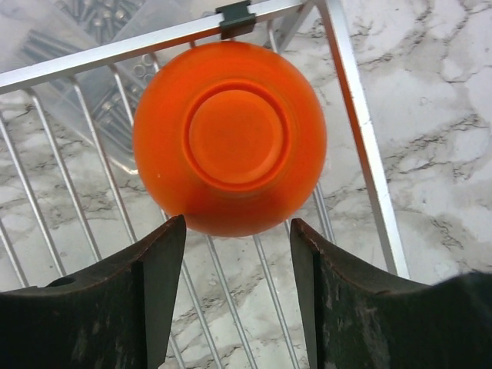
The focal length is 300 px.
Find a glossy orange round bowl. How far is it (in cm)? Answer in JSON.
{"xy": [229, 131], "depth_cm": 12.7}
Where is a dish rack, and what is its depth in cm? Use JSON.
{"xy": [289, 13], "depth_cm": 15.6}
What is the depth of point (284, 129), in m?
0.13
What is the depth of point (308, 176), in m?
0.14
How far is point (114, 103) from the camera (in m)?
0.21
